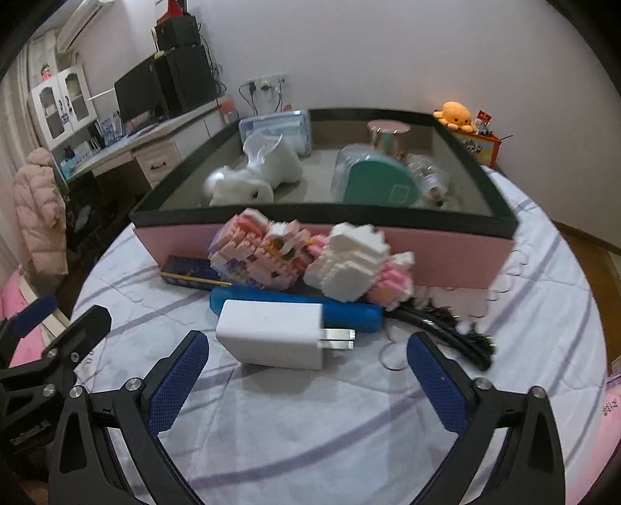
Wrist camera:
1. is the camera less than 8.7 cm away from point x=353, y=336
no
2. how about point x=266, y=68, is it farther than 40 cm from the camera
yes
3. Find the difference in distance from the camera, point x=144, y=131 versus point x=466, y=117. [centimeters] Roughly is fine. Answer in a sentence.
Point x=144, y=131 sits 19 cm further back.
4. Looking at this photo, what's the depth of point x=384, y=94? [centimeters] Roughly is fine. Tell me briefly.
Around 92 cm.
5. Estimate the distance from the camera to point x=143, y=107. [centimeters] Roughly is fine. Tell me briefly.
Maybe 100 cm.
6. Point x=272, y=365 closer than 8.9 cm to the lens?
no
